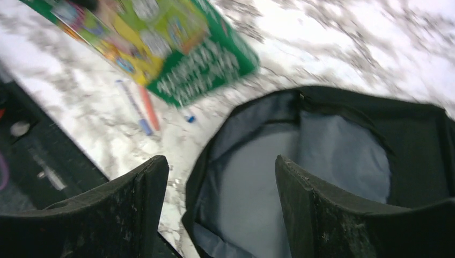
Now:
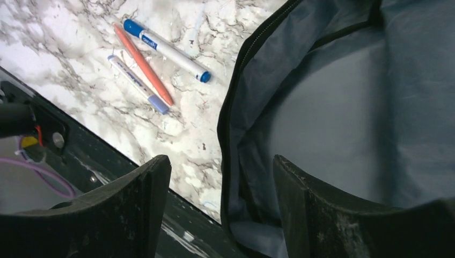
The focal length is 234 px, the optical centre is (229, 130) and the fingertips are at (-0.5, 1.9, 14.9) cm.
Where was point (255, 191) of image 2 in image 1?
[203, 207]
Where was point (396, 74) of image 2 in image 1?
[302, 146]
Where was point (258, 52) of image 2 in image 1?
[239, 114]
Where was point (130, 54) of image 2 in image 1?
[136, 85]
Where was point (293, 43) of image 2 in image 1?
[256, 117]
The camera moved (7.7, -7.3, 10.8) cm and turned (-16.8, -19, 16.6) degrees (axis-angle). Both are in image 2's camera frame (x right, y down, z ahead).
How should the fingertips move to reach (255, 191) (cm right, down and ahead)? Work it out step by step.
In image 1: (203, 207)
Lens distortion: small
Without the rotation = (203, 207) rotated by (16.8, 19, -16.6) degrees = (293, 130)
Disparity in y = 130 - 191 = -61 px
Pixels from centre = 130 - 130 = 0 px
Depth = (focal length * move down - pixels from centre * move ahead) / disparity = (234 * (-7.3) - 0 * 10.8) / (-61) = (-1708.2 - 0) / (-61) = -1708.2 / (-61) = 28.0 cm
Right of the camera = (x - centre x) * depth / focal length = (255 - 229) * 28.0 / 234 = 3.1 cm
Down from the camera = (y - centre y) * depth / focal length = (191 - 130) * 28.0 / 234 = 7.3 cm
Offset = (right, down, depth) - fingertips = (3.1, 7.3, 28.0) - (-0.5, 1.9, 14.9) = (3.6, 5.4, 13.1) cm
Between the fingers? no
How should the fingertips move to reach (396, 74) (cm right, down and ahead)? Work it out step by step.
In image 1: (302, 146)
Lens distortion: small
Without the rotation = (302, 146) rotated by (16.8, 19, -16.6) degrees = (397, 33)
Disparity in y = 33 - 74 = -41 px
Pixels from centre = 33 - 130 = -97 px
Depth = (focal length * move down - pixels from centre * move ahead) / disparity = (234 * (-7.3) - (-97) * 10.8) / (-41) = (-1708.2 - (-1047.6)) / (-41) = -660.6 / (-41) = 16.1 cm
Right of the camera ~ 11.7 cm
Down from the camera ~ -3.9 cm
Offset = (right, down, depth) - fingertips = (11.7, -3.9, 16.1) - (-0.5, 1.9, 14.9) = (12.2, -5.8, 1.2) cm
Between the fingers? no
